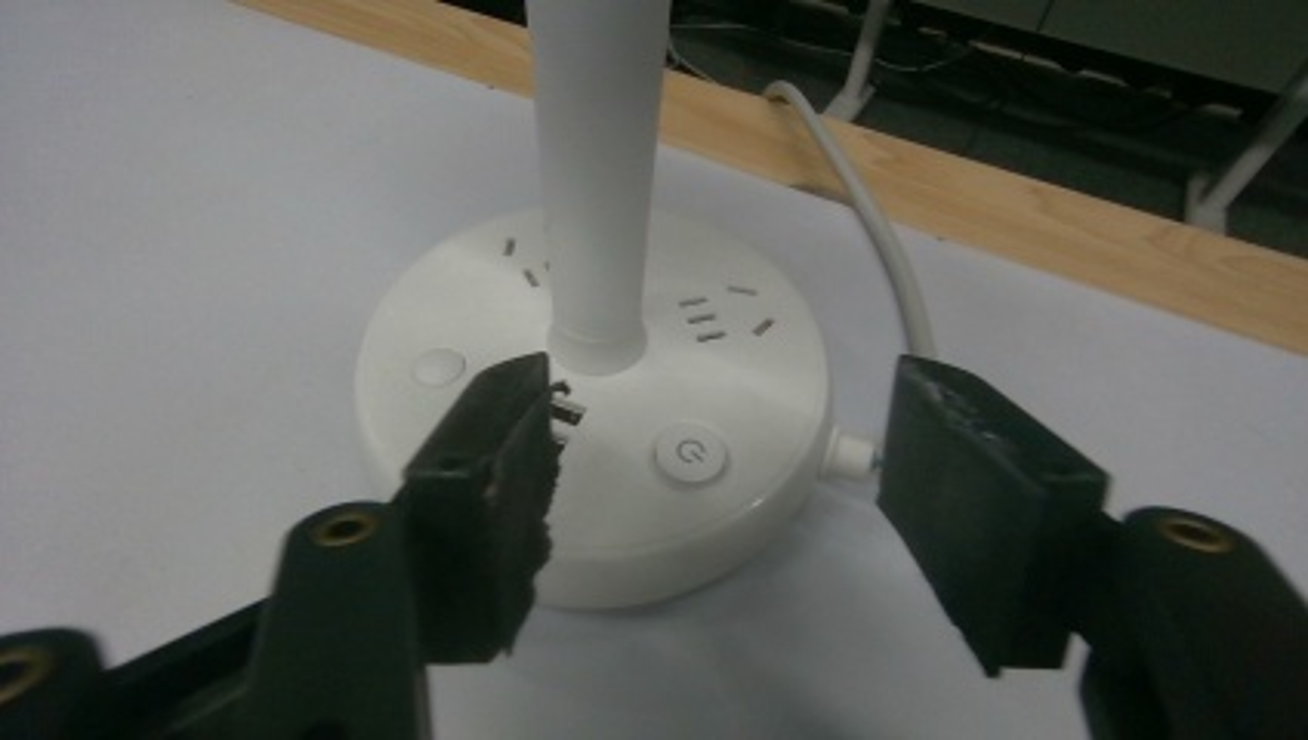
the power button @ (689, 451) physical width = 0.6 inches
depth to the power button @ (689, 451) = 5.8 inches
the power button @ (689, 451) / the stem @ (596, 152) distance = 2.6 inches
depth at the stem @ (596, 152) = 4.6 inches
